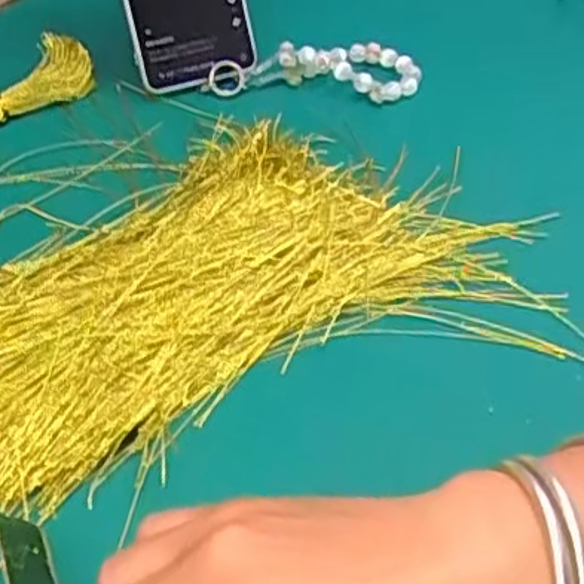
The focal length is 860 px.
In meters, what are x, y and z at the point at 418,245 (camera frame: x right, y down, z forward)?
(0.066, -0.024, 0.457)

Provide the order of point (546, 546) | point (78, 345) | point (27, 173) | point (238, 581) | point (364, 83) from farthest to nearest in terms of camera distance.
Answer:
point (364, 83), point (27, 173), point (78, 345), point (546, 546), point (238, 581)

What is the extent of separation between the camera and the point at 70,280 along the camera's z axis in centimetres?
40.7

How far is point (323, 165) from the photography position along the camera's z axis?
48.8 centimetres

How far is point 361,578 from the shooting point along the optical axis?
0.774ft

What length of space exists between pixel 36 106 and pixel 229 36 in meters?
0.128

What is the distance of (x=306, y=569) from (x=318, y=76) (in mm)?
376

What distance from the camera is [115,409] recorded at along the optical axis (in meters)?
0.361

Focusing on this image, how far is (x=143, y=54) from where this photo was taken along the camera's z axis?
0.515 metres

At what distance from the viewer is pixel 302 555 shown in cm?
24.0

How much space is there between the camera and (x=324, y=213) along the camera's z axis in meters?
0.454

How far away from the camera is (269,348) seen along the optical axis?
40.6 cm

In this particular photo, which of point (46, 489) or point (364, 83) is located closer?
point (46, 489)

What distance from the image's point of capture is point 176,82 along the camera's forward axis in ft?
1.722

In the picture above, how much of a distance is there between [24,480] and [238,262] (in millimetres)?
145

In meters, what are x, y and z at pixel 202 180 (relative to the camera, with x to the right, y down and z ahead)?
(-0.048, -0.061, 0.462)

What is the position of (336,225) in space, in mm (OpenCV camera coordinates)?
(23, -35, 450)

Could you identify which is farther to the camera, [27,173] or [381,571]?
[27,173]

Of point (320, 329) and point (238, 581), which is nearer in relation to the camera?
point (238, 581)

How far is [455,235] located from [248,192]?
0.113 m

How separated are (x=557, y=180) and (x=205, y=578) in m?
0.675

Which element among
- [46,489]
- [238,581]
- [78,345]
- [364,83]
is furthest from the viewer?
[364,83]

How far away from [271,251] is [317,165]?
3.16 inches
